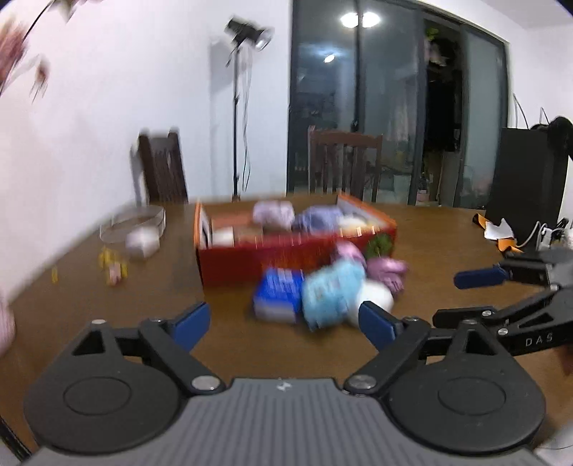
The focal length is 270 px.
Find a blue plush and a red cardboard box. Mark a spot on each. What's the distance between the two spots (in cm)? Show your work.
Blue plush: at (331, 290), depth ≈ 28.4 cm
Red cardboard box: at (237, 264), depth ≈ 36.5 cm
Offset across the image ≈ 11.7 cm
Depth offset = 36.5 - 28.4 = 8.1 cm
Total distance = sqrt(offset across the image^2 + depth offset^2) = sqrt(11.7^2 + 8.1^2) = 14.2 cm
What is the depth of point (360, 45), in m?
1.705
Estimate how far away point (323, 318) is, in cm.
28.4
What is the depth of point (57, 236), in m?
0.446
